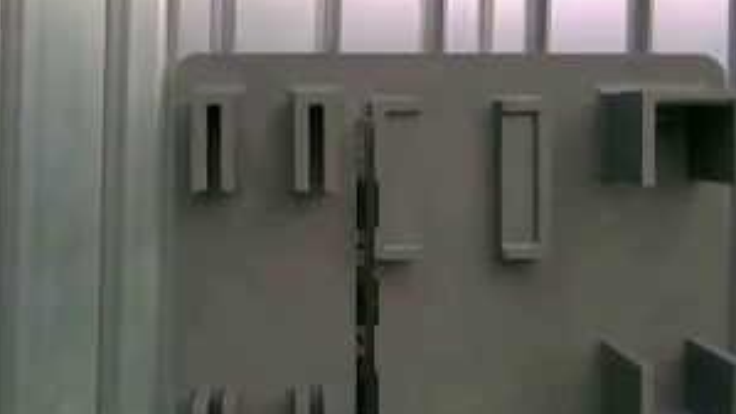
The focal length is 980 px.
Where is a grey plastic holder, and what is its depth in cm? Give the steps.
Position in the image: (560, 373)
Opposite edges: (176, 338), (732, 338)
Apparent size = 732 - 176 = 556 px
Actual size ~ 20.9 cm
Distance = focal length * actual size / apparent size = 980 * 20.9 / 556 = 36.8 cm
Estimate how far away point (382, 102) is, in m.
0.351
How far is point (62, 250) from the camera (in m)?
0.366
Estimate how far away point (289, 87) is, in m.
0.361
